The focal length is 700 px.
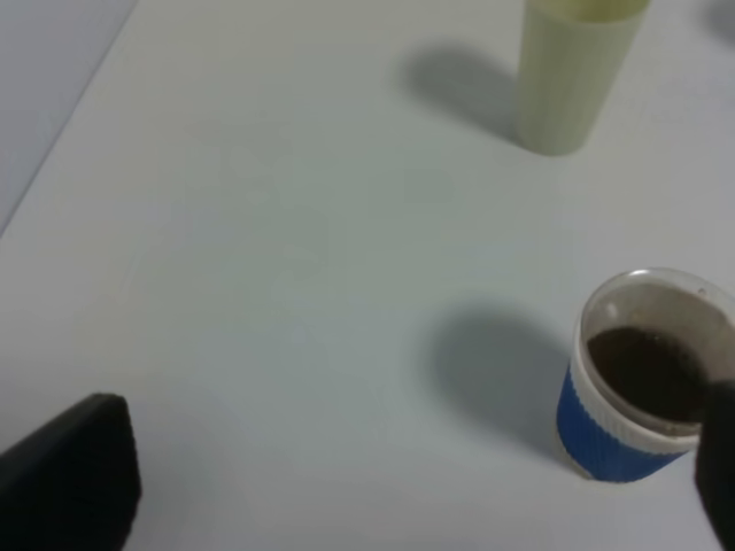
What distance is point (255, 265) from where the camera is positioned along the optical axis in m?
0.36

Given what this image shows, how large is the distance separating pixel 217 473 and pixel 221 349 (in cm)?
6.1

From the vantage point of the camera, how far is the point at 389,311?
34.4cm

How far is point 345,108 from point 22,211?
0.20 meters

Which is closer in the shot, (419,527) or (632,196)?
(419,527)

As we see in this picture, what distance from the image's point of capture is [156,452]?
29.8 cm

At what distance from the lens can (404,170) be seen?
0.41 meters

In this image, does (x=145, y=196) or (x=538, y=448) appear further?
(x=145, y=196)

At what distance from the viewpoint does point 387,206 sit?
39.0cm

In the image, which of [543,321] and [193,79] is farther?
[193,79]

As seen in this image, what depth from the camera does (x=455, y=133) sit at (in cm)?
42.8

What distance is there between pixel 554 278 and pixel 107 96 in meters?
0.30

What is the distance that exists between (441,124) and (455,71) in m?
0.06

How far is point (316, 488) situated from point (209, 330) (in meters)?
0.10

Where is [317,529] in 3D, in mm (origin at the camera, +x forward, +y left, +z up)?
(277, 19, -102)

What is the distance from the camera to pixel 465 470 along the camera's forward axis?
292 mm

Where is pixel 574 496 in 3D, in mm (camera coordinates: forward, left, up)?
(285, -84, -91)

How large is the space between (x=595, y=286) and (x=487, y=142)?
0.12 m

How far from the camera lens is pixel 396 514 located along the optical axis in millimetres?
280

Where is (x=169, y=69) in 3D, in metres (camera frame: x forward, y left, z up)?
(0.472, 0.132, 0.136)

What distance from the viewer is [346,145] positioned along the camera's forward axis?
42.2 cm
